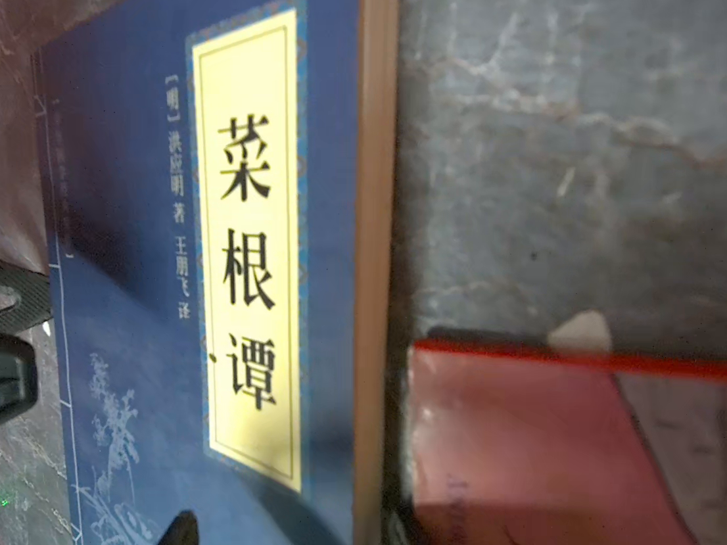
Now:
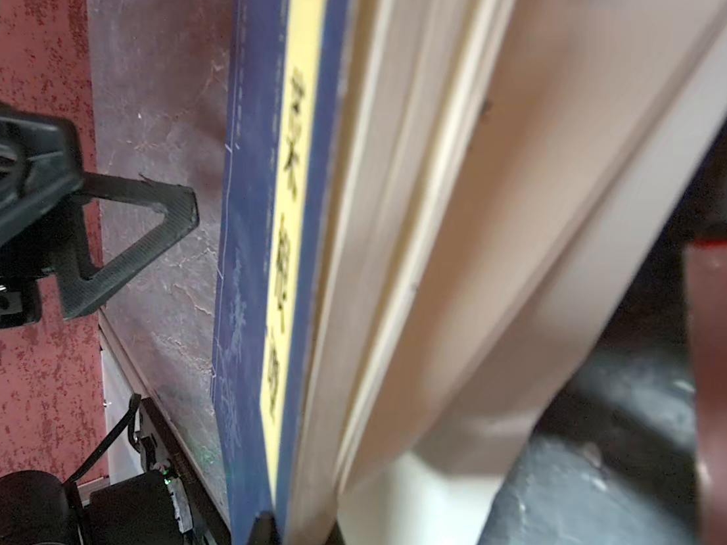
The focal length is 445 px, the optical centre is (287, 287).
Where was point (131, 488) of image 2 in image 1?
out of view
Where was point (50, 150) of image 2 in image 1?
moved
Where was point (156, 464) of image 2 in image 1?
out of view
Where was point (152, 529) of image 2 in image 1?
out of view
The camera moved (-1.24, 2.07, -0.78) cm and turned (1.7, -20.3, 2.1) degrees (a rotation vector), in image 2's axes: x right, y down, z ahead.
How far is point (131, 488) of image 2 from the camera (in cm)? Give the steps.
In image 1: out of view, so can't triangulate
Estimated depth ≈ 32.0 cm
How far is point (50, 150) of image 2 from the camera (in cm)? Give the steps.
In image 1: it moved, so can't triangulate
Estimated depth ≈ 10.9 cm
